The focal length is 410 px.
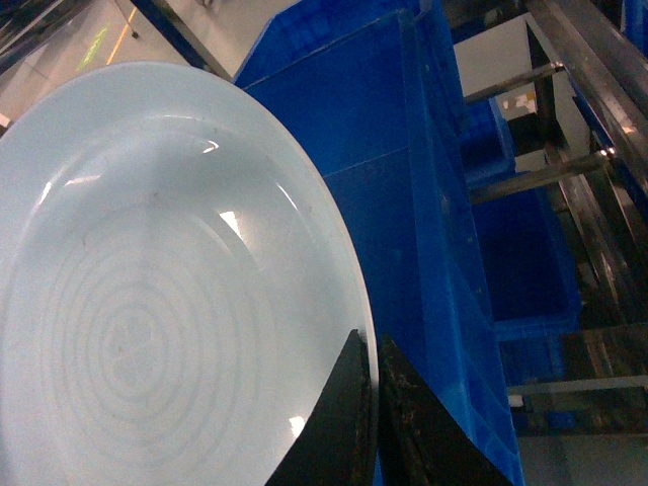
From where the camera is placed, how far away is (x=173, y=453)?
0.406 feet

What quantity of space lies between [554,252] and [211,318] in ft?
2.199

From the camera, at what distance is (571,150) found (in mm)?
930

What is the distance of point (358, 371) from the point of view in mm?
81

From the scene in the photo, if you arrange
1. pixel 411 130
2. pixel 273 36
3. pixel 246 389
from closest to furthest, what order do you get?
pixel 246 389 → pixel 411 130 → pixel 273 36

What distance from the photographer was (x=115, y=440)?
134 mm

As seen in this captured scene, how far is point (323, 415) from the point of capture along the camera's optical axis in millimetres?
71

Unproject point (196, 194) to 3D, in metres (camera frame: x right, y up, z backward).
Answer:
(-0.043, 0.019, -0.132)

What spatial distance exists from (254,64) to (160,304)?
0.703 metres

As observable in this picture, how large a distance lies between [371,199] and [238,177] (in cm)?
39.3

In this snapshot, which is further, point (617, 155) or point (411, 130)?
point (617, 155)

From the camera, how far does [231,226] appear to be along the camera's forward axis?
0.410 ft

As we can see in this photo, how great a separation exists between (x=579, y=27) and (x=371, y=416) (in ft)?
2.250

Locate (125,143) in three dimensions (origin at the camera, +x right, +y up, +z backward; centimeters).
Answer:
(-7.1, 3.8, -14.0)

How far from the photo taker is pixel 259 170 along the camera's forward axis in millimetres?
117

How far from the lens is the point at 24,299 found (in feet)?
0.501

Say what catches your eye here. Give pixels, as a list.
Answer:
- blue tray [380,238]

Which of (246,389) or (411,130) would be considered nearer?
(246,389)
